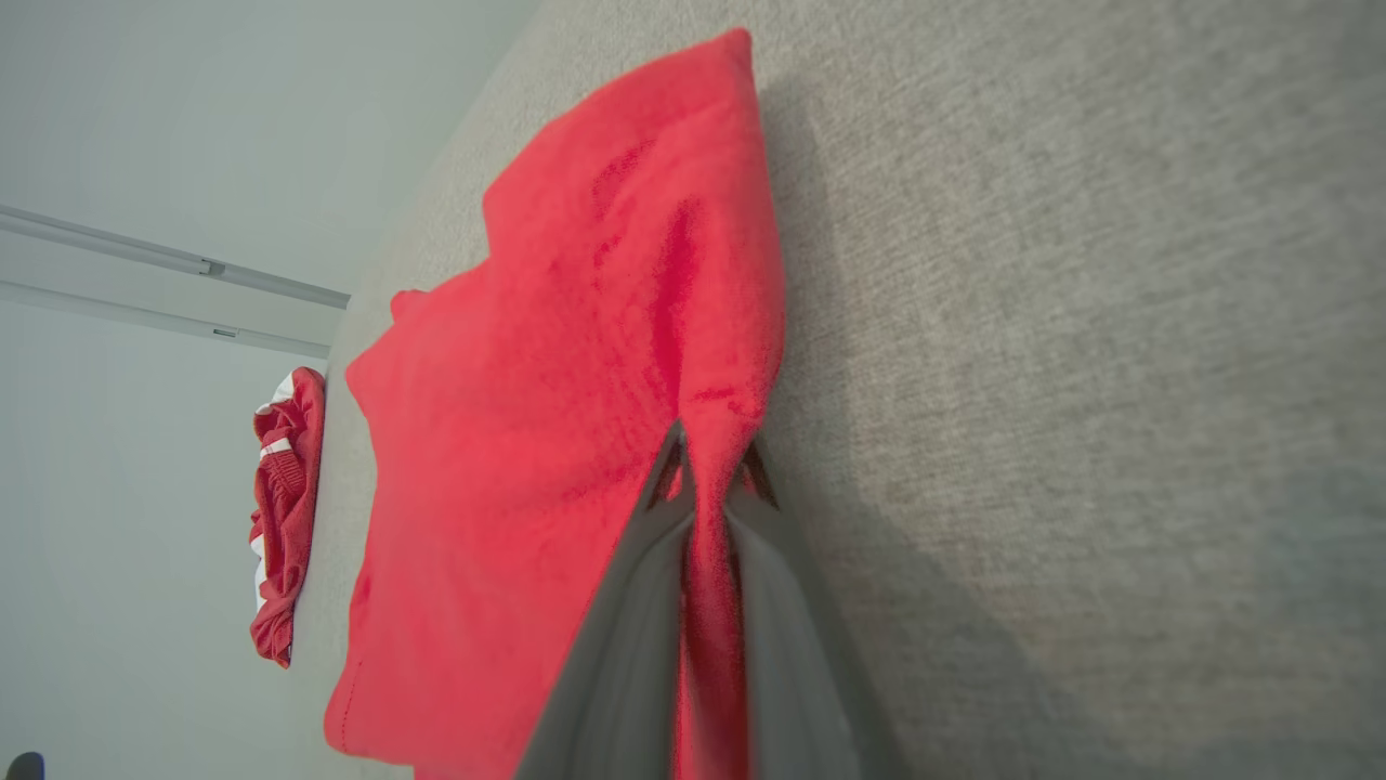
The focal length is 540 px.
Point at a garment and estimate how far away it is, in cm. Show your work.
Position in the image: (290, 415)
Opposite edges: (266, 658), (292, 372)
Span in the image = √((292 - 266)² + (658 - 372)²) = 287 px
Physical span ≈ 28.3 cm
Depth = focal length · physical span / span in the image = 540 · 28.3 / 287 = 53.2 cm
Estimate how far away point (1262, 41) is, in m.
0.07
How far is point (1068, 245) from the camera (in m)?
0.08
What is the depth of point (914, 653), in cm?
9.1
